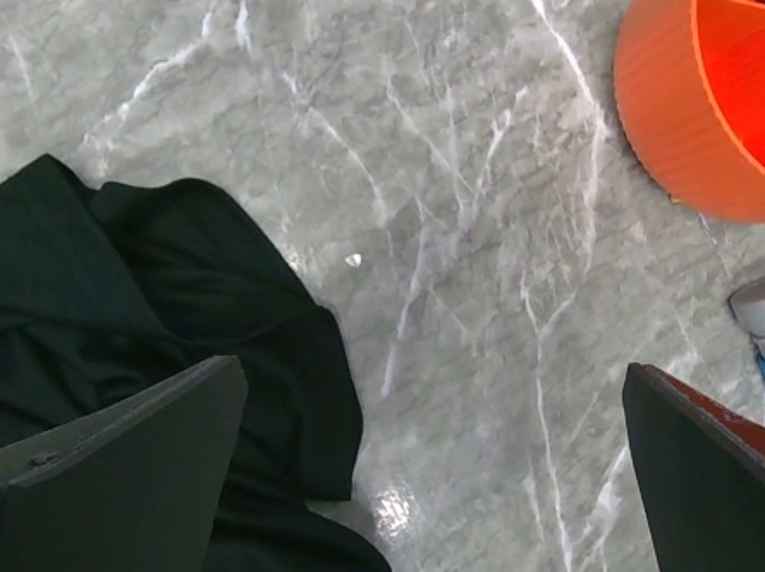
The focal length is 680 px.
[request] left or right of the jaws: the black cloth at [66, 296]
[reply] Left
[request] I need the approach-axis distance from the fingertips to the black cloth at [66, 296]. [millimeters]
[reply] 82 mm
